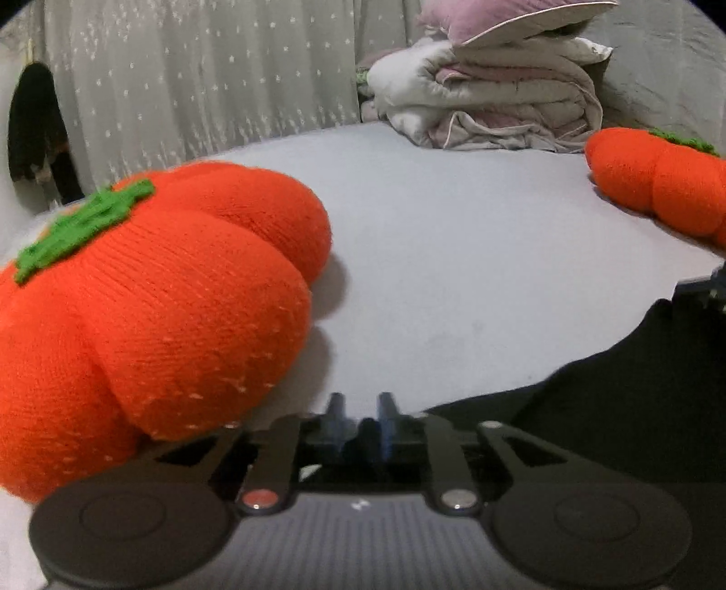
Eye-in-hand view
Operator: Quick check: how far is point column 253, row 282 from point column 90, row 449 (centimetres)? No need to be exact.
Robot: approx 12 centimetres
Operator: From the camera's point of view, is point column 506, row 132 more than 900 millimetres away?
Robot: No.
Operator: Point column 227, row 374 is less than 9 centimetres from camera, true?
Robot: No.
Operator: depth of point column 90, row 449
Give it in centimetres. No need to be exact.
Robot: The camera is 12 centimetres from point column 90, row 449.
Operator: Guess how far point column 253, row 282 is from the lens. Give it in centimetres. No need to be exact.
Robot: Maybe 16 centimetres.
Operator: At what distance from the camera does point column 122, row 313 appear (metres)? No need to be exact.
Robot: It's 0.13 metres away.
